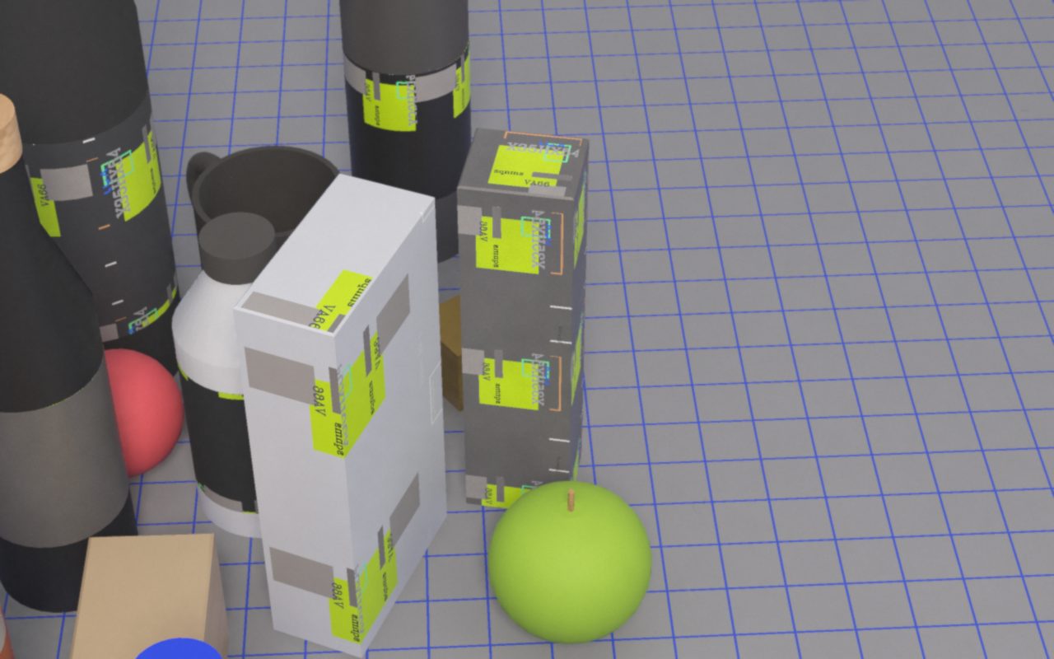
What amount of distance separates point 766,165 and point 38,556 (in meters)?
0.450

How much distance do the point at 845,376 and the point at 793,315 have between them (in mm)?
48

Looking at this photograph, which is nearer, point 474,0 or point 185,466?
point 185,466

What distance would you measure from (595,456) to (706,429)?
0.054 meters

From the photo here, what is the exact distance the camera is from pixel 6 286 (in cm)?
73.6

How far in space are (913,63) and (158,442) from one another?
0.506 meters

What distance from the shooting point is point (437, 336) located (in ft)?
2.647

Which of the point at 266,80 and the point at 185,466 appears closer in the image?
the point at 185,466

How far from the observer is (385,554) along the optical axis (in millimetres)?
815

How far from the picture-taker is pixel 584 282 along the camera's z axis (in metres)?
0.835

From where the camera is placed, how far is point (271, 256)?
798 mm

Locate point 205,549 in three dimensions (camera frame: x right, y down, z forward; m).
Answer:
(-0.124, 0.085, 0.781)

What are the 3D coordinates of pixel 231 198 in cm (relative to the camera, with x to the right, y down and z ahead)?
(-14.1, -6.2, 96.1)

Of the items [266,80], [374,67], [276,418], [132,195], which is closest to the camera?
[276,418]

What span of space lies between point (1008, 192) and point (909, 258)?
8.0 cm

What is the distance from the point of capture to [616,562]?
2.594ft

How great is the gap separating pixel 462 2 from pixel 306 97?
0.210 m

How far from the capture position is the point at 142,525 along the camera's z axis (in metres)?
0.875

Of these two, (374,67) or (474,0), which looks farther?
(474,0)

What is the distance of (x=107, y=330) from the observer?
2.959 ft

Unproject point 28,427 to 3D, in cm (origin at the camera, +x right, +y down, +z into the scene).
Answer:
(-19.0, 3.7, 76.8)

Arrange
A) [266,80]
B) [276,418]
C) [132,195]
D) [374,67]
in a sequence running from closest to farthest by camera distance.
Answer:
[276,418] < [132,195] < [374,67] < [266,80]

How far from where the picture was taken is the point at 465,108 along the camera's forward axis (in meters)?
0.967
